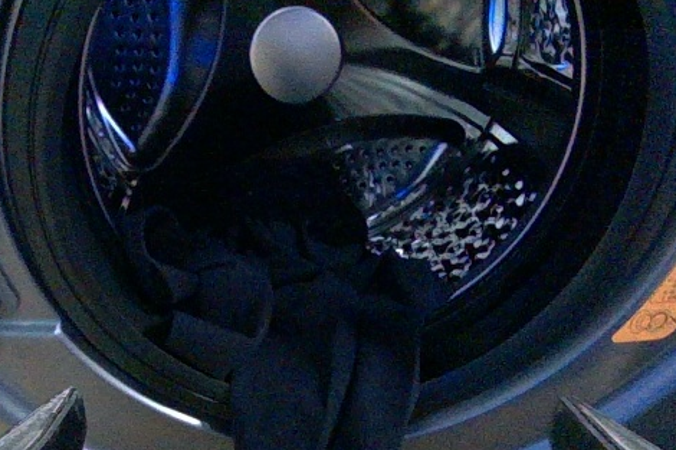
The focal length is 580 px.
The clothes near [295, 342] lies ahead of the gripper tips, along the gripper axis, by 266 millimeters.
